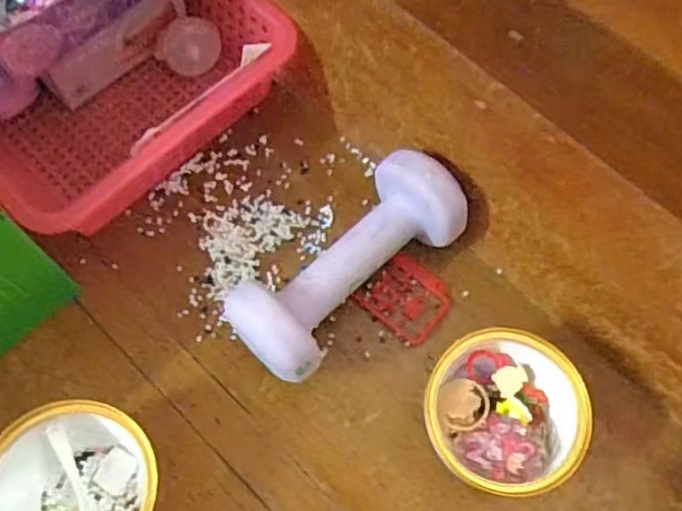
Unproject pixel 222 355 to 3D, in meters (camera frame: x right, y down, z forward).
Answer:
(-0.085, 0.072, 0.462)

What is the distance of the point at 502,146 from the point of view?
1.355ft

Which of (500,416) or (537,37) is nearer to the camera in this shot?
(537,37)

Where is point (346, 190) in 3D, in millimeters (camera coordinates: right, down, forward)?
(5, -51, 508)

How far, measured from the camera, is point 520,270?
1.547 ft

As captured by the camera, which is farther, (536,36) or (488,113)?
(488,113)

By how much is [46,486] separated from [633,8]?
43.8 cm

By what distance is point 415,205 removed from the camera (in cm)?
43.8

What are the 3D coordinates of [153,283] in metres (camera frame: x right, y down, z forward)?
(-0.141, 0.021, 0.483)

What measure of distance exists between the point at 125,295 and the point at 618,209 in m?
0.34

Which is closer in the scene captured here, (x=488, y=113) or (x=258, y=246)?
(x=488, y=113)

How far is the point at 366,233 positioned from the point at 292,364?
0.10 meters

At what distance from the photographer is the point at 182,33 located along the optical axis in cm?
52.3

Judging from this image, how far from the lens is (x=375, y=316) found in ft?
1.54

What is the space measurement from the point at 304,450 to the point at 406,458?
6.9cm

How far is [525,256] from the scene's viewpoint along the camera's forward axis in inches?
18.09

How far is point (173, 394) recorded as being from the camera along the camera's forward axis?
0.45 metres

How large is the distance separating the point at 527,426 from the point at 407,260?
0.14m

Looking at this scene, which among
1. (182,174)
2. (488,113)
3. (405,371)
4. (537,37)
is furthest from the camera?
(182,174)

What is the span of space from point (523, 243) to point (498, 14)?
0.16 metres

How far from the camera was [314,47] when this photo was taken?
486 millimetres

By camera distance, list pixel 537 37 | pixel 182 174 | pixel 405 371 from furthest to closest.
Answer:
pixel 182 174 → pixel 405 371 → pixel 537 37

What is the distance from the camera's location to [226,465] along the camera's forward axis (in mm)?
438
